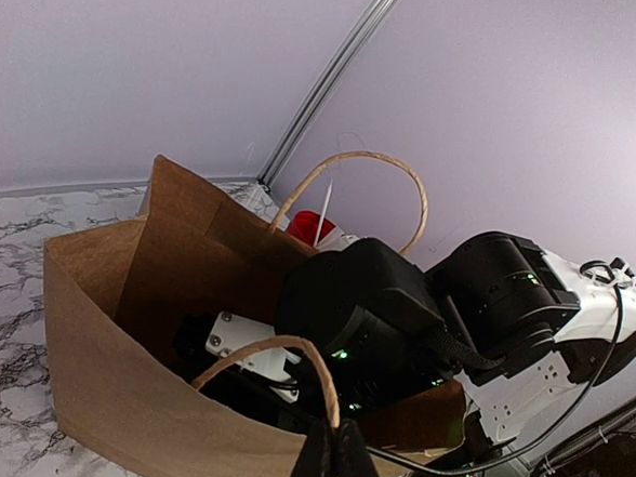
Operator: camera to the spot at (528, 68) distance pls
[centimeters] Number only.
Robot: 57.8
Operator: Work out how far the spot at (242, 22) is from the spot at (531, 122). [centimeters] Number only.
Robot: 57.3
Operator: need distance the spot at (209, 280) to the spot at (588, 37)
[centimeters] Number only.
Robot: 76.2
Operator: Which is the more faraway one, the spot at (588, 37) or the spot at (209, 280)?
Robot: spot at (588, 37)
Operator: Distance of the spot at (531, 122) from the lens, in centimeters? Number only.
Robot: 59.5
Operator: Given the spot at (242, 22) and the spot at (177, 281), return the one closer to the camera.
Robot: spot at (177, 281)
